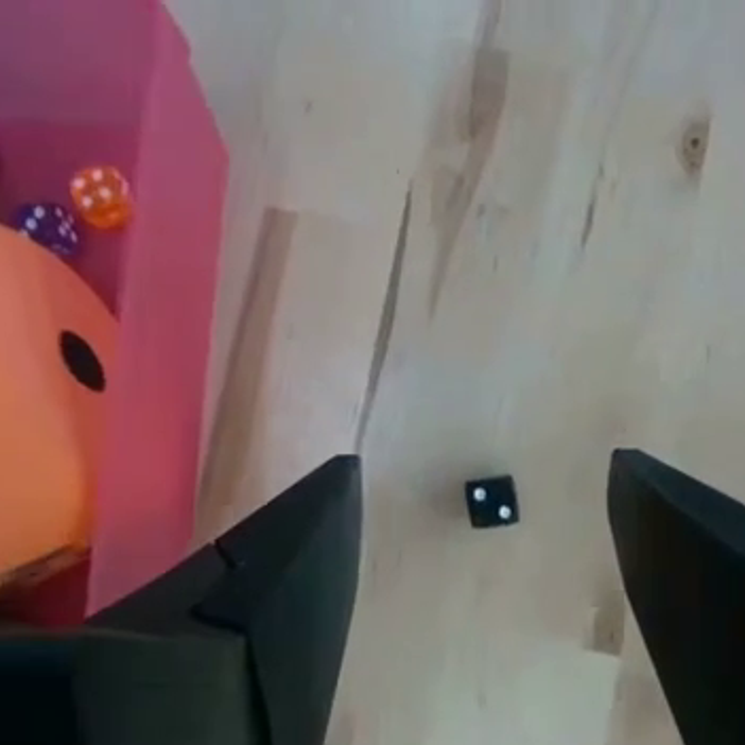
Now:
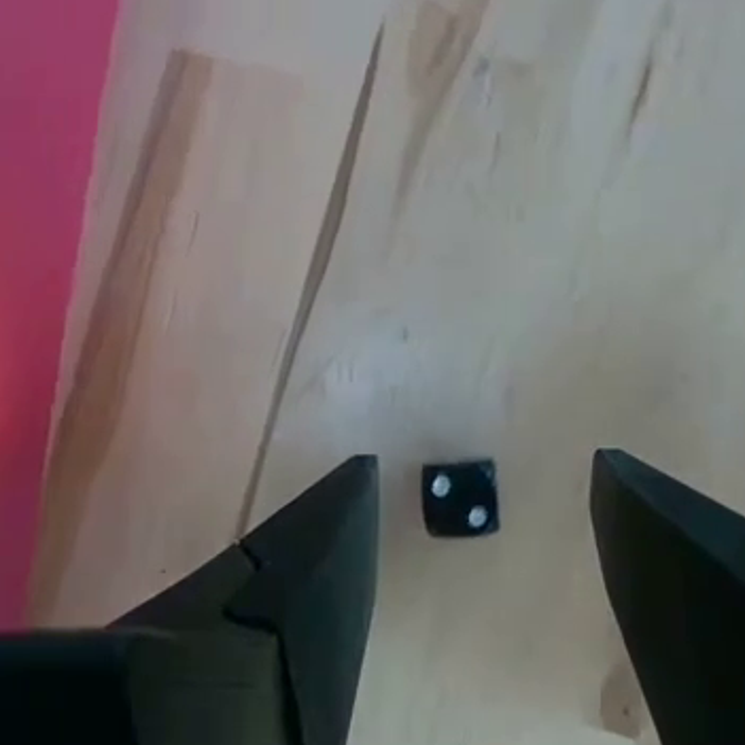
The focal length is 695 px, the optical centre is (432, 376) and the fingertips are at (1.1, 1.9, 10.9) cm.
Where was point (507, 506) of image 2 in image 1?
[524, 505]
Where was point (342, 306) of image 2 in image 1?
[400, 371]
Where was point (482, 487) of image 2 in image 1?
[507, 493]
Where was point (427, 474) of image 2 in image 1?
[469, 486]
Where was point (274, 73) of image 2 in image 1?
[339, 220]
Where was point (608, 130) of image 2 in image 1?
[567, 249]
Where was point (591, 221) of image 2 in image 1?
[561, 310]
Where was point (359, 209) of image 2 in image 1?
[405, 306]
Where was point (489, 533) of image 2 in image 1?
[512, 524]
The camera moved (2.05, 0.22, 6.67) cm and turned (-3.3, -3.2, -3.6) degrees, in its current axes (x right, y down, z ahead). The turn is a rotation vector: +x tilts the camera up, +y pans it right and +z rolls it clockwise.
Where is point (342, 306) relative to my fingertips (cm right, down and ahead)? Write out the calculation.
Match in image 1: (400, 371)
Lens distortion: small
With the camera's turn undone = (400, 371) rotated by (3.3, 3.2, 3.6) degrees = (440, 330)
Parallax in x = 440 − 342 = 98 px
Pixels from centre = 440 − 432 = 8 px
Depth = (focal length × move right − pixels from centre × move ahead) / parallax = (695 × 2.05 − 8 × 6.67) / 98 = (1424.75 − 53.36) / 98 = 1371.39 / 98 = 14.0 cm
Right of the camera = (x − centre x) × depth / focal length = (342 − 432) × 14.0 / 695 = -1.8 cm
Down from the camera = (y − centre y) × depth / focal length = (306 − 376) × 14.0 / 695 = -1.4 cm
Offset = (right, down, depth) − fingertips = (-1.8, -1.4, 14.0) − (1.1, 1.9, 10.9) = (-2.9, -3.3, 3.1) cm
Between the fingers? no
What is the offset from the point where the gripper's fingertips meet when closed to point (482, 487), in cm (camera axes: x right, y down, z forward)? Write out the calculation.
Match in image 1: (507, 493)
Lens distortion: small
With the camera's turn undone = (507, 493) rotated by (3.3, 3.2, 3.6) degrees = (539, 459)
Parallax in x = 539 − 482 = 57 px
Pixels from centre = 539 − 432 = 107 px
Depth = (focal length × move right − pixels from centre × move ahead) / parallax = (695 × 2.05 − 107 × 6.67) / 57 = (1424.75 − 713.69) / 57 = 711.06 / 57 = 12.5 cm
Right of the camera = (x − centre x) × depth / focal length = (482 − 432) × 12.5 / 695 = 0.9 cm
Down from the camera = (y − centre y) × depth / focal length = (487 − 376) × 12.5 / 695 = 2.0 cm
Offset = (right, down, depth) − fingertips = (0.9, 2.0, 12.5) − (1.1, 1.9, 10.9) = (-0.2, 0.1, 1.6) cm
Between the fingers? maybe
